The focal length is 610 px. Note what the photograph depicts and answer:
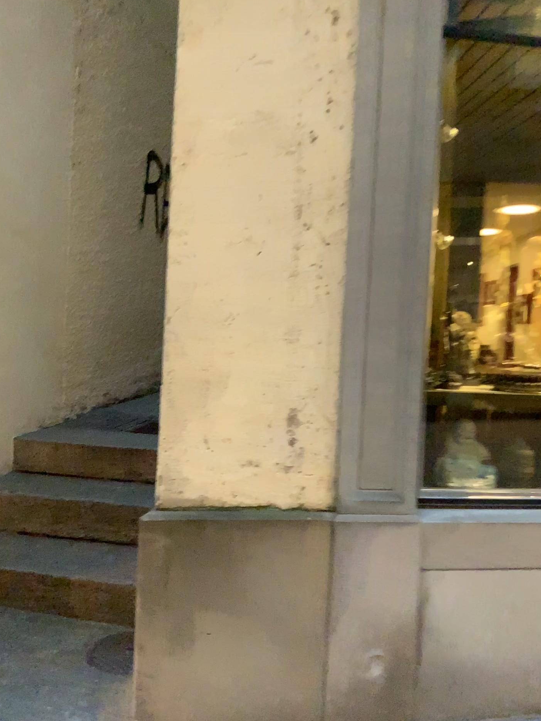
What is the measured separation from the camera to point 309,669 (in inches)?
69.7

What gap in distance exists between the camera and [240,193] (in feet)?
5.67

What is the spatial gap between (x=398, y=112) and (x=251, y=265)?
61cm

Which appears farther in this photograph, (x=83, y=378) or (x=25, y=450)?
(x=83, y=378)

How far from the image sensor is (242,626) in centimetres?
174

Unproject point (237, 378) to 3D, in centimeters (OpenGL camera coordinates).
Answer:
(-9, -5, -174)

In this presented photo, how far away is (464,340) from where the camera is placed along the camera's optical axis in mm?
2188

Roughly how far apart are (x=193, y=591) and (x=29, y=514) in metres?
1.40

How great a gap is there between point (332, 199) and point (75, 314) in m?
2.16

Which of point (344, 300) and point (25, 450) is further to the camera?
point (25, 450)

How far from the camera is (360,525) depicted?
1.77 meters

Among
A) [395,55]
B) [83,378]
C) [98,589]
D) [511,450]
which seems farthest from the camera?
[83,378]

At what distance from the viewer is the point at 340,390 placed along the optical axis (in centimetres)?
177

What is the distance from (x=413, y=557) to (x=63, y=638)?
1.33 meters

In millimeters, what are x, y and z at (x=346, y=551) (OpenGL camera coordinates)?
(219, -548, -1765)

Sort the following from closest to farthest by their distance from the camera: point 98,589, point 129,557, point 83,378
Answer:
point 98,589 < point 129,557 < point 83,378

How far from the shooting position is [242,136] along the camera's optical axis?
5.65 ft

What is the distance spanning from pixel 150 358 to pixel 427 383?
9.76 ft

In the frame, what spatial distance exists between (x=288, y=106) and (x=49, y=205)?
74.3 inches

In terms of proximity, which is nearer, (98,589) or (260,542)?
(260,542)

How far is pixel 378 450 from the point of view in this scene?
1793mm

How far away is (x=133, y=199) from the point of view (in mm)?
4062

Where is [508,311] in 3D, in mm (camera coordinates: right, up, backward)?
(1034, 211, -2666)
